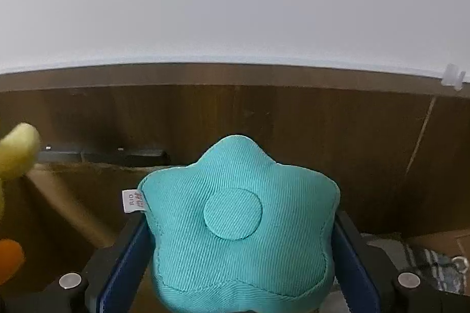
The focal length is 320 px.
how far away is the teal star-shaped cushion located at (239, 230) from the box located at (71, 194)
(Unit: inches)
Approximately 7.4 in.

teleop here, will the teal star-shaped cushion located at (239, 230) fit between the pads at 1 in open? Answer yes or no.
no

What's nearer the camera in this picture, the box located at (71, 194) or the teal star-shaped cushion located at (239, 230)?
Closer: the teal star-shaped cushion

